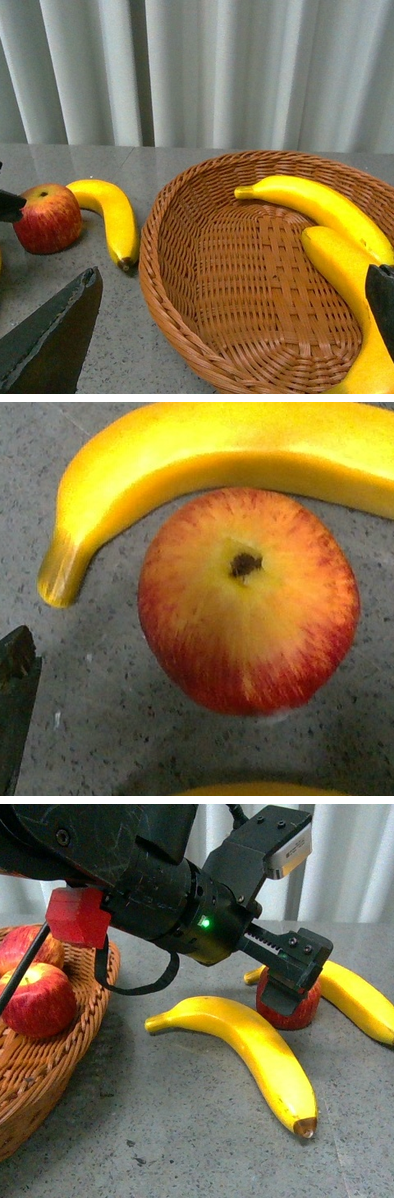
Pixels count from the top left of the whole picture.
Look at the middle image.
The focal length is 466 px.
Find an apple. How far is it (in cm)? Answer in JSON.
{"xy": [247, 600], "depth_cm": 12.4}
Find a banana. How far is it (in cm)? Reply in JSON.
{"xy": [271, 453], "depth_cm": 17.6}
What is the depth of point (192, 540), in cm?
13.2
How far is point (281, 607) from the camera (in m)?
0.122
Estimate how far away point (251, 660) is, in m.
0.118
